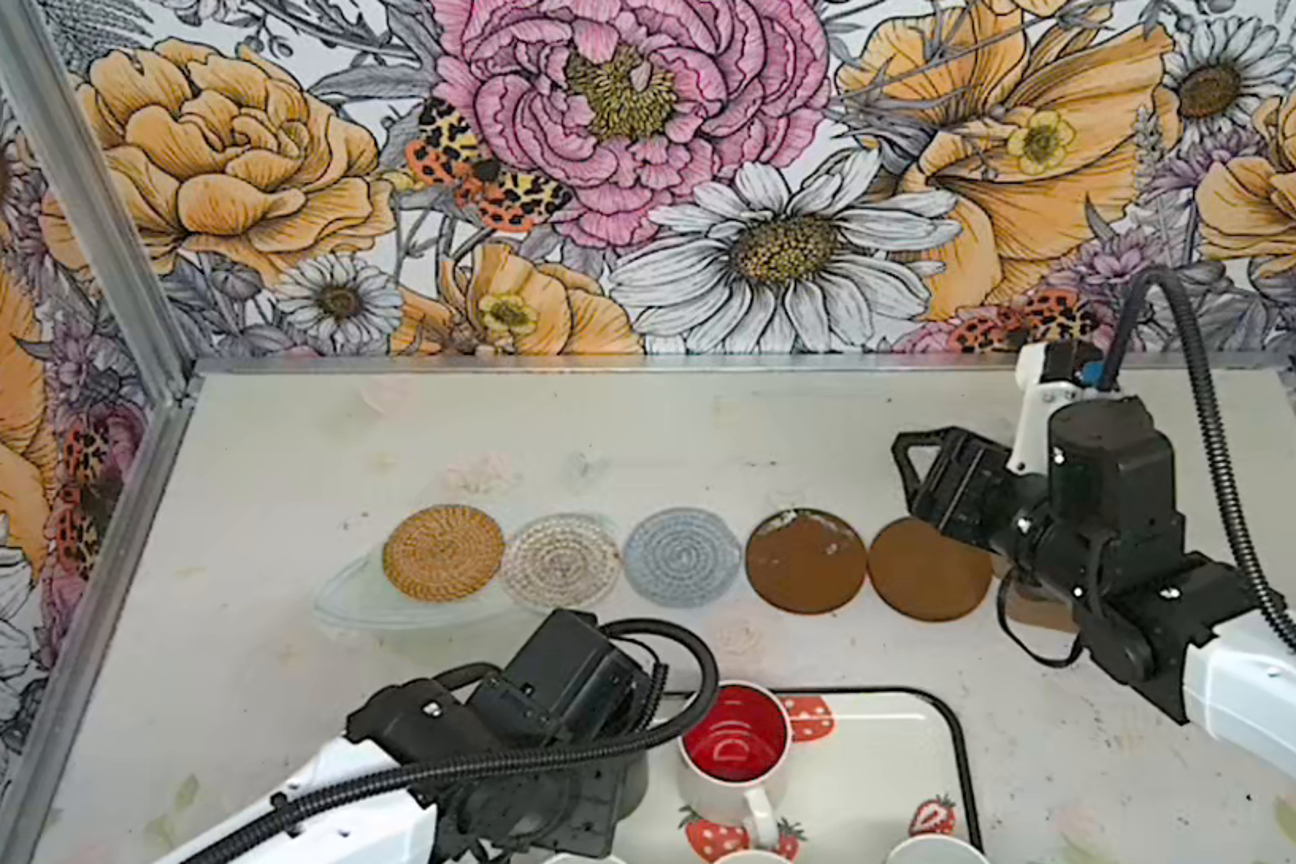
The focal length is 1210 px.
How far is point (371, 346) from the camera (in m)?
1.282
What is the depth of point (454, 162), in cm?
110.3
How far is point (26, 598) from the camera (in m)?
1.024
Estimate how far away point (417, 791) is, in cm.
55.0
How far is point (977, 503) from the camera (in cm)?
77.3
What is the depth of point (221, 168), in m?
1.114
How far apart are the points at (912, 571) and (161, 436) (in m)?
0.785
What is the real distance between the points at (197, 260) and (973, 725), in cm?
85.7
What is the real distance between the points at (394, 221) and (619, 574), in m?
0.410
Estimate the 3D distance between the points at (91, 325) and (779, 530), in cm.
67.8
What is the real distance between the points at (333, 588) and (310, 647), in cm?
6.0
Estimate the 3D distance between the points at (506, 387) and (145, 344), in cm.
36.7
